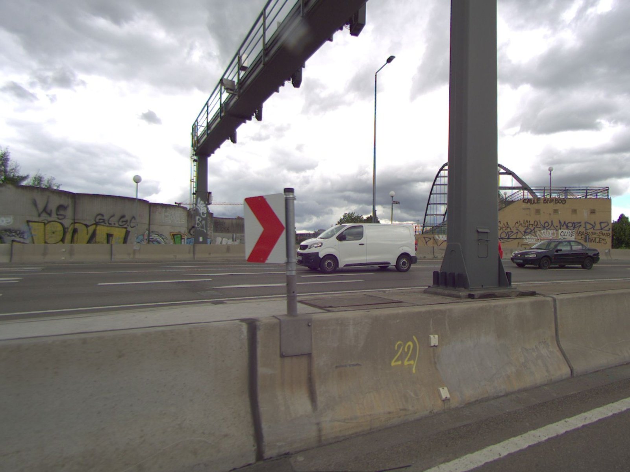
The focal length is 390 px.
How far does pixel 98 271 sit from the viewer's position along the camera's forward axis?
43.9ft

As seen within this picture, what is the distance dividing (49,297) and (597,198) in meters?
34.6

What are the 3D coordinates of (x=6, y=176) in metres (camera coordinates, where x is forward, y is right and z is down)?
(21.73, -16.47, -3.09)

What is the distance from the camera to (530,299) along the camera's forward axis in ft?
13.5

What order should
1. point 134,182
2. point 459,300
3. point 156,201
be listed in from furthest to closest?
point 156,201, point 134,182, point 459,300

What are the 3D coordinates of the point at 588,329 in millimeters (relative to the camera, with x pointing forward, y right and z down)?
(4546, 3339, 1097)

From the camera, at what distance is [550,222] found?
96.7ft

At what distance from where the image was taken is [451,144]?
14.8ft

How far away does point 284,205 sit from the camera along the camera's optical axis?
2.85m

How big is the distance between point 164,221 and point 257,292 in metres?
21.4

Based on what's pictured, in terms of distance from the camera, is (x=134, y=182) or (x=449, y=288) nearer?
(x=449, y=288)

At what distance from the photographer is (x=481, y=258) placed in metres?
4.50

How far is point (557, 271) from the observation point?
1585cm

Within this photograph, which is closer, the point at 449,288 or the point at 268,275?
the point at 449,288

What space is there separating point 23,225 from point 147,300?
17.5m

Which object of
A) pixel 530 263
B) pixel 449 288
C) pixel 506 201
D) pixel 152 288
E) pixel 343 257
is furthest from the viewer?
pixel 506 201

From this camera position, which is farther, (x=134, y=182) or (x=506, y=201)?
(x=506, y=201)

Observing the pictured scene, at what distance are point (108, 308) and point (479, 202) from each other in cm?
659

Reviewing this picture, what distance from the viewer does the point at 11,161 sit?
22.7 meters

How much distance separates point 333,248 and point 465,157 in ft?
33.8

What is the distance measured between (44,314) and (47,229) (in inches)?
711

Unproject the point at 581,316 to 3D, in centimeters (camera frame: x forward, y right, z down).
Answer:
(455, 325, 94)

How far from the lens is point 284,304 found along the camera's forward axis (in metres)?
8.07
